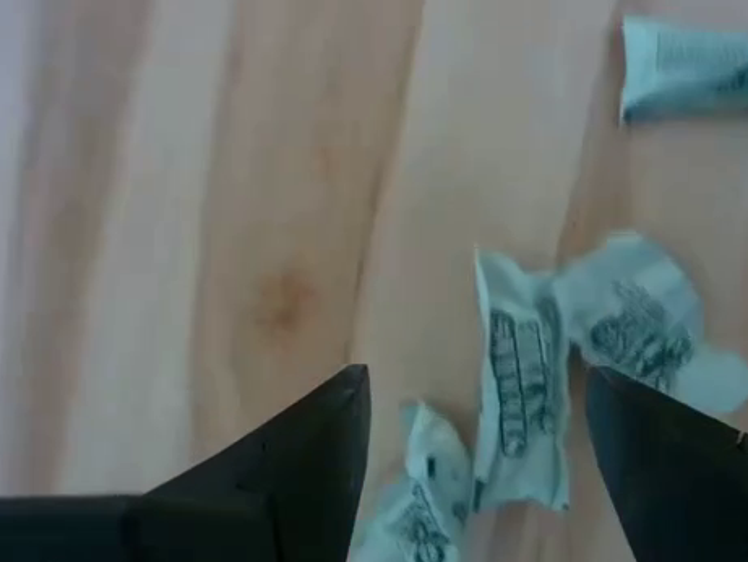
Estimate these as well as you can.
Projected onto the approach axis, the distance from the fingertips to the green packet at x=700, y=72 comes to 2.9 cm.
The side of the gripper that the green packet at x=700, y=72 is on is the right.
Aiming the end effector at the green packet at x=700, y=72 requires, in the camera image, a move up.
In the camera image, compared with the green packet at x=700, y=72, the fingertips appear lower.
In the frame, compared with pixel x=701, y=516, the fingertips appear higher.
